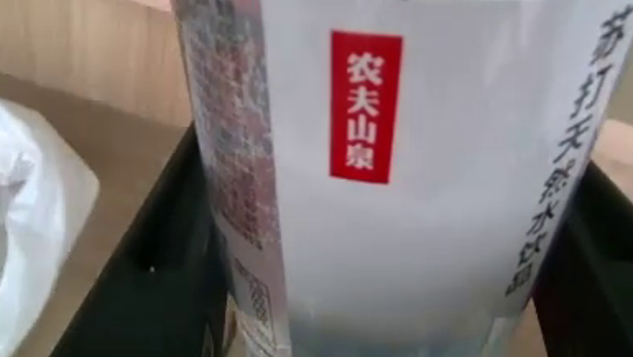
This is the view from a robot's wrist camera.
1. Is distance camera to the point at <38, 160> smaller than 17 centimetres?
no
